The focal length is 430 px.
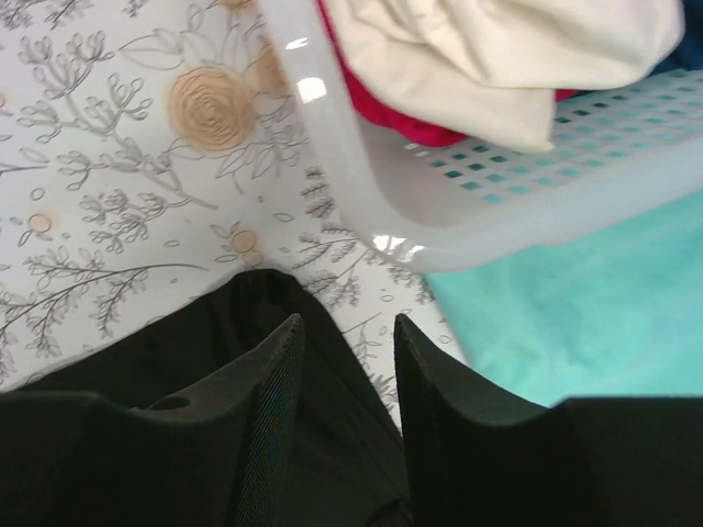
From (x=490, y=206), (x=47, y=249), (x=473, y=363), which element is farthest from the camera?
(x=473, y=363)

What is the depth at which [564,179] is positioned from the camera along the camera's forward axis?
5.95 inches

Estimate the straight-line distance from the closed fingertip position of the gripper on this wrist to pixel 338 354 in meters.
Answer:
0.109

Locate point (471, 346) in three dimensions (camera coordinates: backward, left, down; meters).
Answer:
(-0.257, -0.072, 0.047)

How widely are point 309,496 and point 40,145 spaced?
0.245 meters

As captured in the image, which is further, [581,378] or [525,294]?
[581,378]

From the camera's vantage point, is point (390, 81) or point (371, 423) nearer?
point (390, 81)

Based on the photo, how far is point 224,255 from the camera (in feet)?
0.736

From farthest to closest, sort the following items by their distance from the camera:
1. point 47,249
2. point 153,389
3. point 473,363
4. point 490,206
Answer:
1. point 473,363
2. point 153,389
3. point 47,249
4. point 490,206

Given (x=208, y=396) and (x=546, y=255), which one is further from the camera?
(x=546, y=255)

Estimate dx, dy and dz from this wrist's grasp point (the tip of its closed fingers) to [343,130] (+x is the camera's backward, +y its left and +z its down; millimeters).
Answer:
(30, 1, -57)

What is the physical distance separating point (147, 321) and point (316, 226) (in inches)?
4.00

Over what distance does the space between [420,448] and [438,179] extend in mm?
110

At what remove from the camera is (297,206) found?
0.742 ft

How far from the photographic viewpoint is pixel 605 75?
0.544 ft

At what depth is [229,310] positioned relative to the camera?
23.1 centimetres

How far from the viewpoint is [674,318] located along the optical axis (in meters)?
0.290

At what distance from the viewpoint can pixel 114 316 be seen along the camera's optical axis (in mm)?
220

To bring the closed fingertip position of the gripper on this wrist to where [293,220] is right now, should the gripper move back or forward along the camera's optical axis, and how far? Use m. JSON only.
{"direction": "forward", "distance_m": 0.079}

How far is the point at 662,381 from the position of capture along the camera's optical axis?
0.990 ft

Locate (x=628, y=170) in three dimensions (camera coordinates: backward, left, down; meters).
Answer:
(-0.148, -0.096, -0.034)

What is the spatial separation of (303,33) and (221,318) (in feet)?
0.524

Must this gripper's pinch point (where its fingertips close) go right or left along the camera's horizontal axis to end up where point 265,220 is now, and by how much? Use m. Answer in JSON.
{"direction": "left", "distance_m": 0.044}

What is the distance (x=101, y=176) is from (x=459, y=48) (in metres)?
0.167

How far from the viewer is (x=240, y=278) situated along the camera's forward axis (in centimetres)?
22.7

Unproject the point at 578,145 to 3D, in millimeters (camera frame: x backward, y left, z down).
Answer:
(-168, -89, -48)

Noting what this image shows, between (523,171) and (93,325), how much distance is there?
0.705 ft
